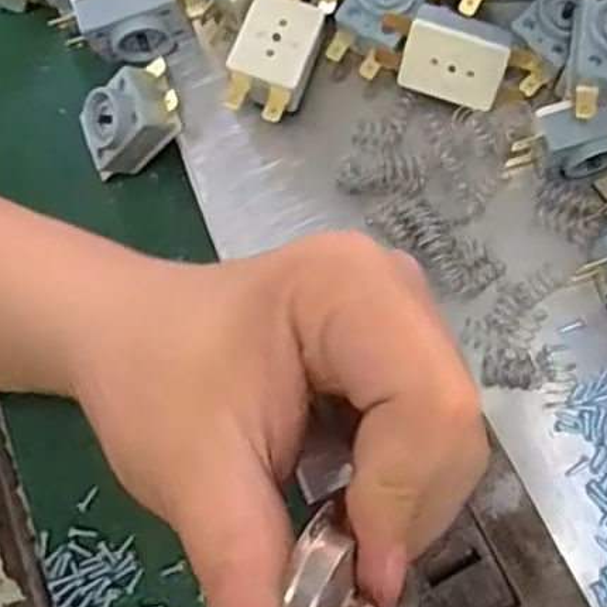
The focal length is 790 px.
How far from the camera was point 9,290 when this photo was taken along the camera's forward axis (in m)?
0.23

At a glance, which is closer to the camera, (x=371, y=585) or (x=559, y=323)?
(x=371, y=585)

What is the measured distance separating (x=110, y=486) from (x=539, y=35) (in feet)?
0.78

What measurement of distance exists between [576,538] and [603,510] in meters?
0.01

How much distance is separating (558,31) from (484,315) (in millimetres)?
111

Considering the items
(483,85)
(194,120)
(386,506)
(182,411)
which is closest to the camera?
(386,506)

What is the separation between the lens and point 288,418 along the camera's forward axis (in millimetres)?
173

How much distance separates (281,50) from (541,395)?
0.16 meters

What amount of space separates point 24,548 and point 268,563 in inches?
7.77

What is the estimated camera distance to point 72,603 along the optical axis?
304mm

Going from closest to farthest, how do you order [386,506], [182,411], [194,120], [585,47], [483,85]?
1. [386,506]
2. [182,411]
3. [585,47]
4. [483,85]
5. [194,120]

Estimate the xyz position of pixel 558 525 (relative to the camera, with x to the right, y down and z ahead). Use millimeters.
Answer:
(89, 78, 268)

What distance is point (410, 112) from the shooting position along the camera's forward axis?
0.990ft

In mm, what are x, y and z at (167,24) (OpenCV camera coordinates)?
(-50, -106, 306)

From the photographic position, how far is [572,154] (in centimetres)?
27.3

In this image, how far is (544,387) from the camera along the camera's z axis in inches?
10.80

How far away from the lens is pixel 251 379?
0.559ft

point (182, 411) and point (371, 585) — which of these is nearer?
point (371, 585)

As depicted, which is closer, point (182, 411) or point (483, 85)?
point (182, 411)

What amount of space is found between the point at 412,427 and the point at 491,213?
160mm

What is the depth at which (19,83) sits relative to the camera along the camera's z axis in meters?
0.38

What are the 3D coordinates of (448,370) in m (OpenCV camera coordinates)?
(0.028, 0.013, 0.149)

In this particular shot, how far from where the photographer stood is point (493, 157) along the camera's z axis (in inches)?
11.62
